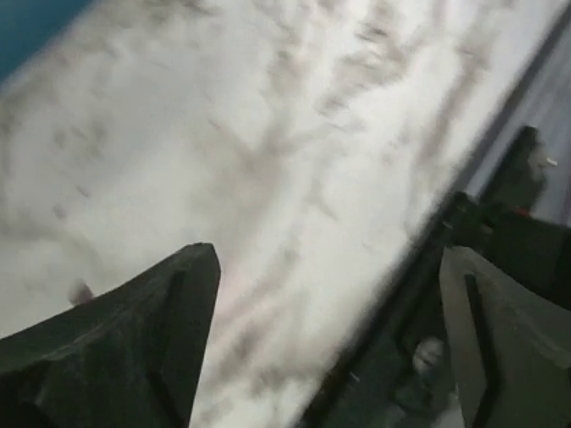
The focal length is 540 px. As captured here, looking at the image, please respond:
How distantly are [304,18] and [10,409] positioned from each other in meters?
0.19

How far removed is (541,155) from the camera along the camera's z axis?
41.4 centimetres

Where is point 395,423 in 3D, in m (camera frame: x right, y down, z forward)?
(0.072, 0.137, 0.354)

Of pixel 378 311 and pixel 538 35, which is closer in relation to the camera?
pixel 378 311

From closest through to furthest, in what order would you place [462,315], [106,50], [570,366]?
[570,366]
[462,315]
[106,50]

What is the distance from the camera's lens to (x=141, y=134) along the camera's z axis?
0.18 metres

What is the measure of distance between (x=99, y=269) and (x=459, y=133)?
9.22 inches

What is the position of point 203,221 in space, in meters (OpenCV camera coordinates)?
(-0.031, 0.003, 0.212)

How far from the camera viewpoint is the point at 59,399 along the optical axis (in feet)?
0.26

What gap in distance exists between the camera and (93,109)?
0.17 meters

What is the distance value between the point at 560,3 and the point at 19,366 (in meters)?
0.45

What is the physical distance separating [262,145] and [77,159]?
0.07 m

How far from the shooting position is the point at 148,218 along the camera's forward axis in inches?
7.69

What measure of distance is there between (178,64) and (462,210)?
0.745 ft

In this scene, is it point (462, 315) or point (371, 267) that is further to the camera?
point (371, 267)

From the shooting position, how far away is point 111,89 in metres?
0.17

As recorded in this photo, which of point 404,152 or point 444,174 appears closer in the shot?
point 404,152

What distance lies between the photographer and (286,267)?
250 mm

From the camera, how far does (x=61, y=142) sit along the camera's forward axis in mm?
169

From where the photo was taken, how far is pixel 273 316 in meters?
0.25

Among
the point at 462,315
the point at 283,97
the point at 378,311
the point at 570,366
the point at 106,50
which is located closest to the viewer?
the point at 570,366

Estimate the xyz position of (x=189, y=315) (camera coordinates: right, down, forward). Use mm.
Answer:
(-22, 24, 133)

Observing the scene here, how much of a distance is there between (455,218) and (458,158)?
1.56 inches
